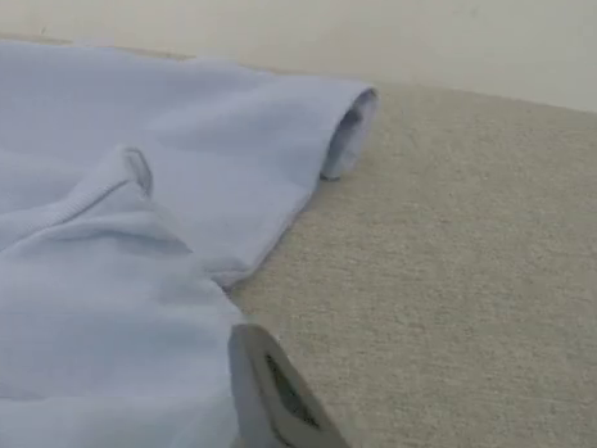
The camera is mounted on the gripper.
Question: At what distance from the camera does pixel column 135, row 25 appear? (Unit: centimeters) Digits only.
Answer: 48

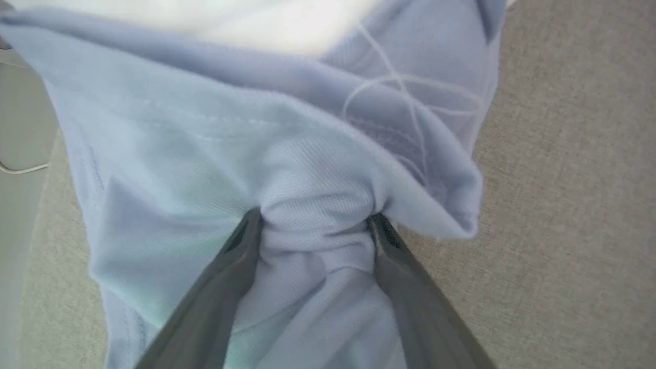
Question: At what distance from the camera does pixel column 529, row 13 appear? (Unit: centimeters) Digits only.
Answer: 12

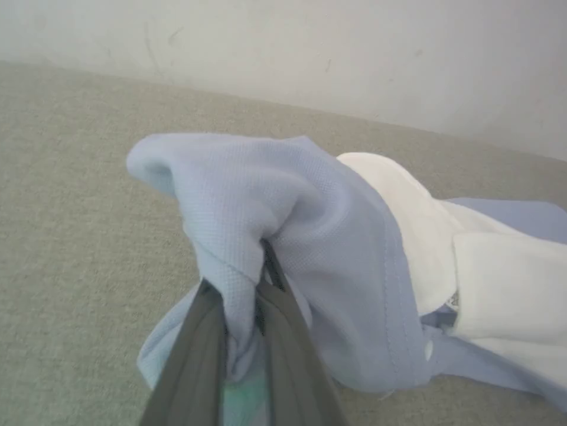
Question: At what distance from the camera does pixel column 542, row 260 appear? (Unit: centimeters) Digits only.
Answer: 16

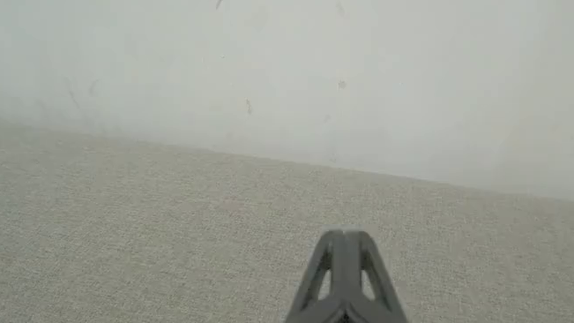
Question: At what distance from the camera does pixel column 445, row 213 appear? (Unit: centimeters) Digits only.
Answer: 37

